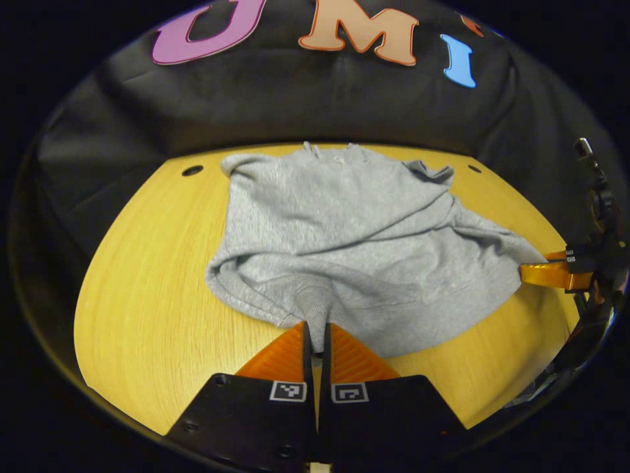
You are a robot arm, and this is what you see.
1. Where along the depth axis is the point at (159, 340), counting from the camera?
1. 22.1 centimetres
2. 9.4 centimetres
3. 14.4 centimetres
3
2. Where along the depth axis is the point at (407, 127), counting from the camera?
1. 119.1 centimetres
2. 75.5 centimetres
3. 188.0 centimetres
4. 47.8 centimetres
4
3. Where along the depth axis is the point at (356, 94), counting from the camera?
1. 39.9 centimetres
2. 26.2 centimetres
1
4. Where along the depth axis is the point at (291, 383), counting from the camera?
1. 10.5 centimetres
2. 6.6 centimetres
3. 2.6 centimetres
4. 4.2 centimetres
2
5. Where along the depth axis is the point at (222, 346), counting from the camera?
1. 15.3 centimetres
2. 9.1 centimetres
1
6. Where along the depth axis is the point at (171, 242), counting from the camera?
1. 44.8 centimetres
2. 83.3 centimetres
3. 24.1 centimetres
3
